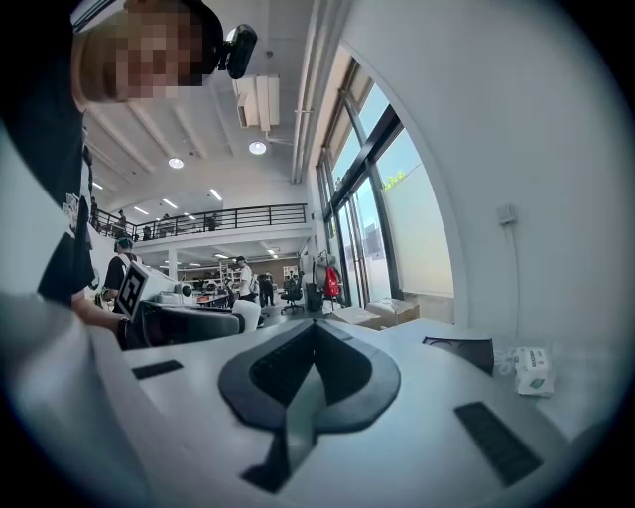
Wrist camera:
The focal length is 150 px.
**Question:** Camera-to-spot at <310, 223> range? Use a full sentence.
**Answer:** The distance from the camera to the spot at <310, 223> is 4.9 m.

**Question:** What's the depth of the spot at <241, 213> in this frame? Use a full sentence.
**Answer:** The spot at <241, 213> is at a depth of 4.7 m.

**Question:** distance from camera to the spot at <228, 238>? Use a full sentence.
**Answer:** The estimated depth of the spot at <228, 238> from the camera is 4.6 m.

